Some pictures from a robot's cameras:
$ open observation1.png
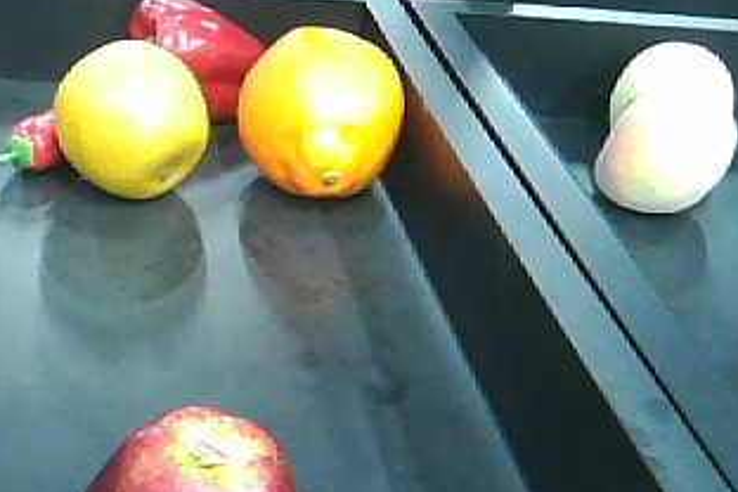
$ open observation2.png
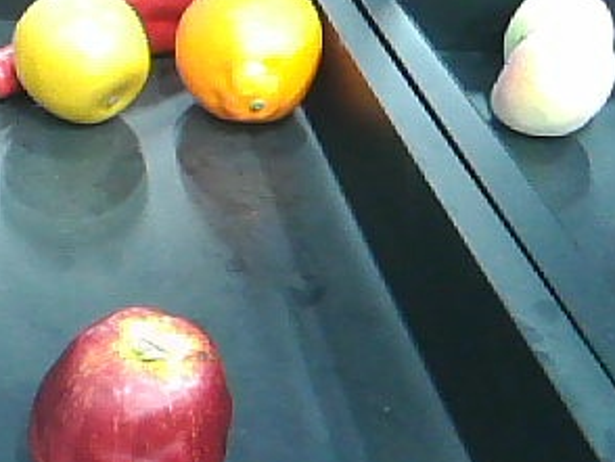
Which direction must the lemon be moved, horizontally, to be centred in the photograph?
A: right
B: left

A: right

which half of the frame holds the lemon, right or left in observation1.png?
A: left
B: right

A: left

